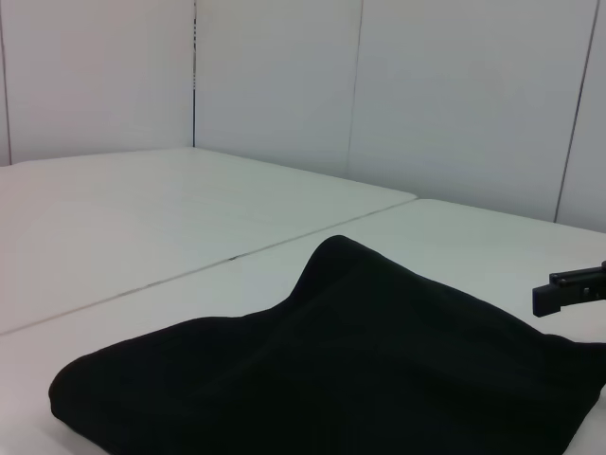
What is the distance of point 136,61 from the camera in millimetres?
1117

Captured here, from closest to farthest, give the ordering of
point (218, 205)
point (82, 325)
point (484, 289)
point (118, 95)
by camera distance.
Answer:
point (82, 325)
point (484, 289)
point (218, 205)
point (118, 95)

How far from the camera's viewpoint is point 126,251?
0.62m

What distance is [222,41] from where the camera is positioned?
1.17m

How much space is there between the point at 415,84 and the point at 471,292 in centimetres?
50.1

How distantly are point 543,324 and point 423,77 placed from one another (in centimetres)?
55.8

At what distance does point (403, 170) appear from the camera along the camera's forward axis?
1.01 m

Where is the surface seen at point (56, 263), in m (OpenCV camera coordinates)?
(-0.234, 0.032, 0.568)

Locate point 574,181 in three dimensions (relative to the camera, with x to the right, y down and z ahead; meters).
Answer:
(0.411, -0.073, 0.861)

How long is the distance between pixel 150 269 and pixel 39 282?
100 mm

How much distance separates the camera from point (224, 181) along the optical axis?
0.97 meters

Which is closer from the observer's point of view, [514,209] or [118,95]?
[514,209]

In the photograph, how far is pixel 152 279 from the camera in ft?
1.80

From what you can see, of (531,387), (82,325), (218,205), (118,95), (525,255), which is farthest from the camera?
(118,95)

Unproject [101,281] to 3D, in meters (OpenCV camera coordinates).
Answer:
(-0.180, 0.047, 0.538)

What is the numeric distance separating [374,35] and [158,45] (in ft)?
1.42

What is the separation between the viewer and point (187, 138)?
4.100ft

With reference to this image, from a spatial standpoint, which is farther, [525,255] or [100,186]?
[100,186]

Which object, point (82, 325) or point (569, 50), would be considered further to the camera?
point (569, 50)

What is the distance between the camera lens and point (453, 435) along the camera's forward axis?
0.34 m

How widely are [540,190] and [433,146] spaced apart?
0.600ft

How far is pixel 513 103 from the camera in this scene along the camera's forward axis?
0.89 m

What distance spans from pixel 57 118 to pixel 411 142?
24.58 inches
